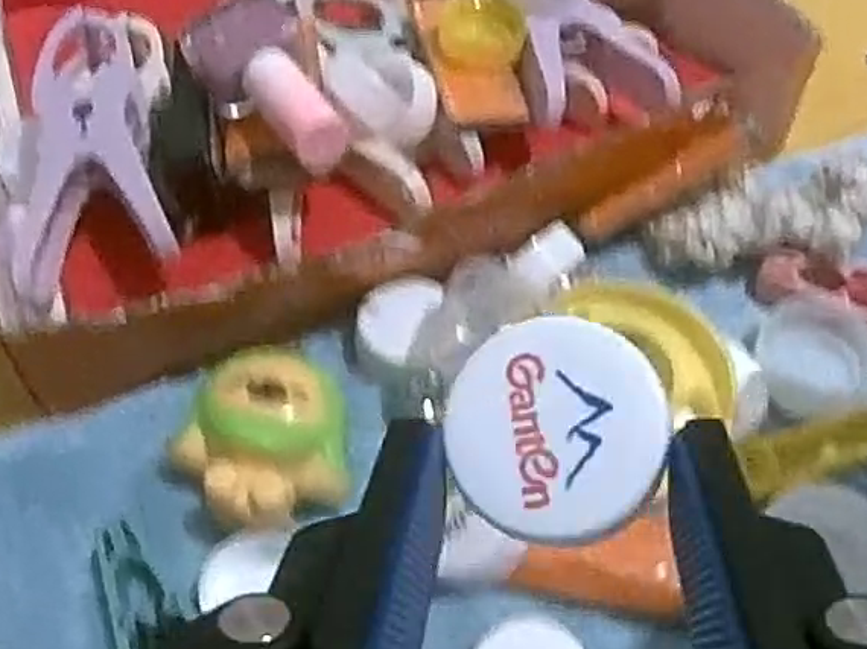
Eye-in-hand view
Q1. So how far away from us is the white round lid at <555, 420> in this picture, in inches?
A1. about 4.7 in

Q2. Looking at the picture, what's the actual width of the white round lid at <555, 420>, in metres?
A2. about 0.030 m

